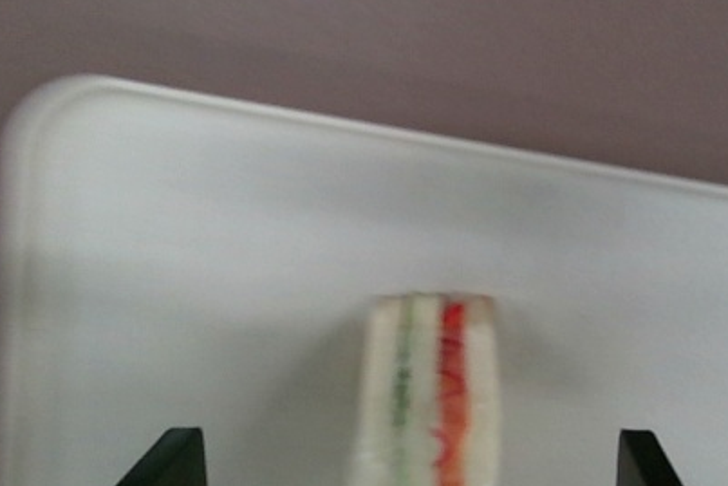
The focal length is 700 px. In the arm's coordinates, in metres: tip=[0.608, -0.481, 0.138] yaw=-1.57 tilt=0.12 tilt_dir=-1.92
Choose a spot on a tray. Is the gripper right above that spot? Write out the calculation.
Tray: pixel (174, 241)
Going straight down, the gripper lands at: (403, 281)
Gap right in the picture ≈ -0.089 m
Gap up in the picture ≈ 0.020 m
Picture right, in the arm's axes = (cos(yaw), sin(yaw)) = (cos(-1.57), sin(-1.57)) = (0.001, -1.000)
Picture up, in the arm's axes = (-sin(yaw), cos(yaw)) = (1.000, 0.001)
Move = gap right × picture right + gap up × picture up = -0.089 × (0.001, -1.000) + 0.020 × (1.000, 0.001) = (0.020, 0.089) m
Target = tip + move = (0.608, -0.481) + (0.020, 0.089) = (0.628, -0.392) m
Length of the move = √(0.020² + 0.089²) = 0.091 m
Lined up (within 0.02 m)? 0.091 ≥ 0.02, so no
